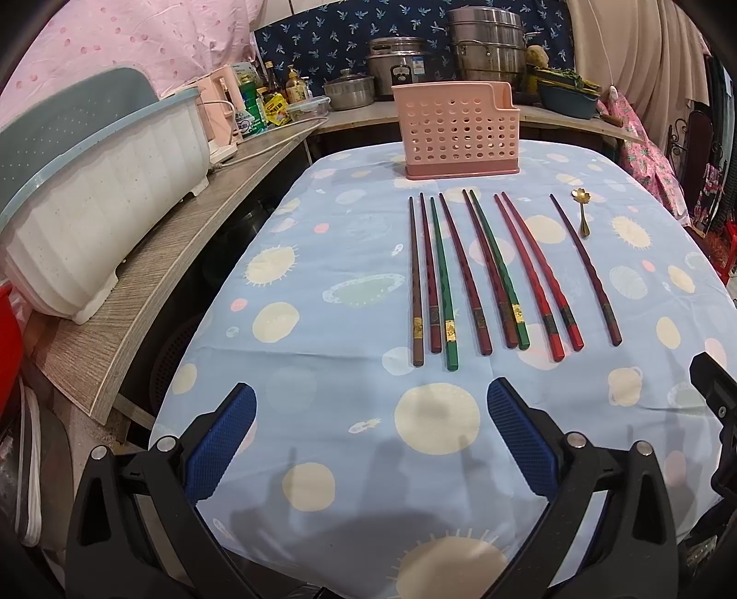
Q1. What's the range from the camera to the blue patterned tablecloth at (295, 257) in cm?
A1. 31.3 centimetres

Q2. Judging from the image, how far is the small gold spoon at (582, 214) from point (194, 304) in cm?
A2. 81.5 centimetres

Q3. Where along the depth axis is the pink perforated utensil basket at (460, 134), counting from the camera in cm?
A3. 34.3 centimetres

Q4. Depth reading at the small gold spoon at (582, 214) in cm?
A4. 27.7 centimetres

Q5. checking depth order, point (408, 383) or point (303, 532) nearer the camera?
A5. Point (303, 532)

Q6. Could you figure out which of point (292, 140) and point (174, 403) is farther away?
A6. Point (292, 140)

